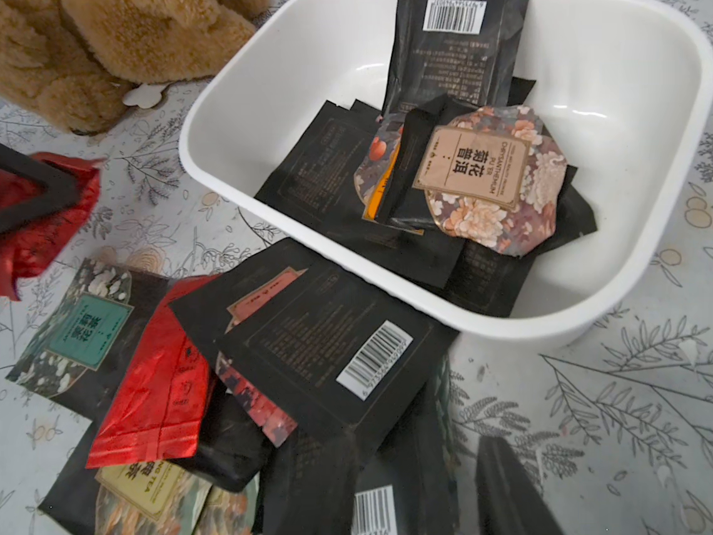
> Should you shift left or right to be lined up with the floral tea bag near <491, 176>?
The answer is right.
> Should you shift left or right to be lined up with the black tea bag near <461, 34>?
The answer is right.
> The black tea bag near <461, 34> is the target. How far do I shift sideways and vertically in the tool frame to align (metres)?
Move 0.023 m right and 0.070 m up.
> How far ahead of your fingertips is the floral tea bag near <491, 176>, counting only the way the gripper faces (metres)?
Something like 0.124 m.
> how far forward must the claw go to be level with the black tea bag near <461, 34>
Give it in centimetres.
Looks like 18.5 cm.
